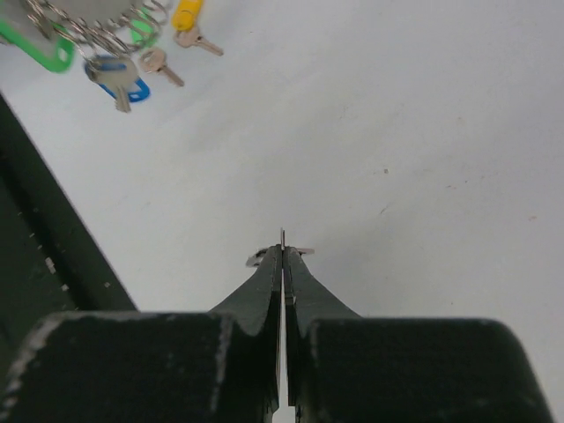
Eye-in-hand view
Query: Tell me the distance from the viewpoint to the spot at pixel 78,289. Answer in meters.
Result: 0.303 metres
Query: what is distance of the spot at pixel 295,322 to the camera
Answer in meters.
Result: 0.072 metres
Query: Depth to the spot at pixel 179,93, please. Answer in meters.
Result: 0.330 metres
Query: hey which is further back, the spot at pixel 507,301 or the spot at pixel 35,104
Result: the spot at pixel 35,104
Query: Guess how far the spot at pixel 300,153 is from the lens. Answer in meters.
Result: 0.316 metres
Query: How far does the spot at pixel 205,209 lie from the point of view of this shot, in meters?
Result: 0.310 metres
